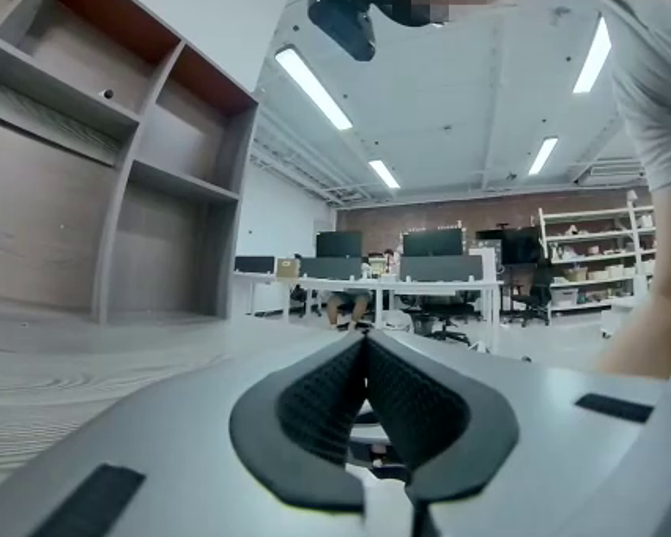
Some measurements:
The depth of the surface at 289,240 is 473 centimeters.
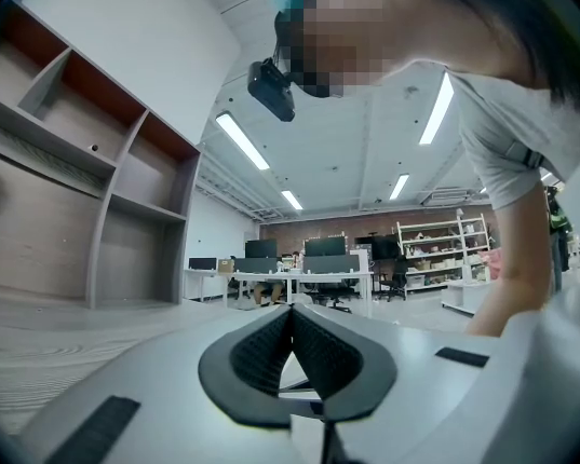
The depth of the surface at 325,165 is 322 centimeters.
